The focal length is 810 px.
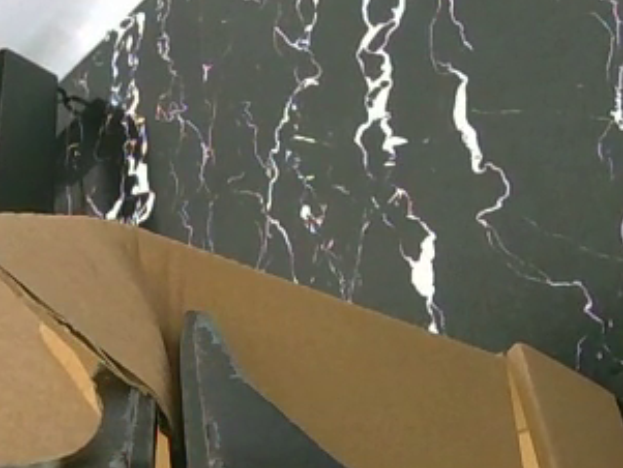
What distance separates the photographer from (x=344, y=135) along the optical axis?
1.372 feet

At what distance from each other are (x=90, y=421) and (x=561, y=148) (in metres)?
0.274

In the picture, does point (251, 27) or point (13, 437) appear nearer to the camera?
point (13, 437)

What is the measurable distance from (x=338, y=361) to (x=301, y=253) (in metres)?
0.232

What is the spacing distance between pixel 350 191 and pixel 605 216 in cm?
12.6

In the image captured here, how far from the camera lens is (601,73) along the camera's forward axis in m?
0.331

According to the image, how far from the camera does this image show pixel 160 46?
0.588 m

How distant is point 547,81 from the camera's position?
347 mm

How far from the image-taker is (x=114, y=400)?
0.323 feet

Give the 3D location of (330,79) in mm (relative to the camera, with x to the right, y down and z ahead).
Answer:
(9, -83, 442)

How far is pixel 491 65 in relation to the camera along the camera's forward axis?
0.369 metres

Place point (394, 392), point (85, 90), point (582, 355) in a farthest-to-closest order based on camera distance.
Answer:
point (85, 90)
point (582, 355)
point (394, 392)

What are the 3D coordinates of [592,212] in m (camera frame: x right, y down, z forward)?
(0.100, -0.008, 0.313)

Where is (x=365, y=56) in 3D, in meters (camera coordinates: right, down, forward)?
(0.026, -0.091, 0.428)

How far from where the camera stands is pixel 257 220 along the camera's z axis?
441mm

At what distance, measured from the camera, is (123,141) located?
1.885ft

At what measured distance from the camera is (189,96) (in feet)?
1.754

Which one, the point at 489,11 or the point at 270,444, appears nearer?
the point at 270,444

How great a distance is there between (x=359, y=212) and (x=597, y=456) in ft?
0.578

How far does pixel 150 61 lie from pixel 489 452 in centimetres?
45.5

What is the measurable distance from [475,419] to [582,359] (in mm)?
101

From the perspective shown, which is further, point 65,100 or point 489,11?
point 65,100

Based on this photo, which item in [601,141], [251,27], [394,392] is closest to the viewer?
[394,392]
